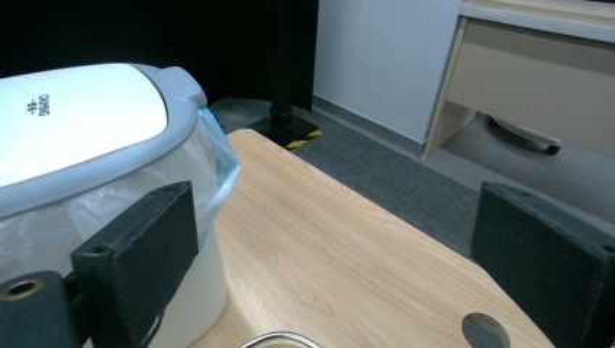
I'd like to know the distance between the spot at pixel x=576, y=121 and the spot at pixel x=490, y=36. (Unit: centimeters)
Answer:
~43cm.
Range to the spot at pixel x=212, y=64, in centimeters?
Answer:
~170cm.
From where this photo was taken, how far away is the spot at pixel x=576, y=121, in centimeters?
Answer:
~112cm.
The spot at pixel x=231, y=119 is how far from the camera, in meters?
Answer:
~1.88m.
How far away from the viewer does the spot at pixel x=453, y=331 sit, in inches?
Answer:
~14in.
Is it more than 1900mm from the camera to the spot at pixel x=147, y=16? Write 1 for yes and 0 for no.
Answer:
0
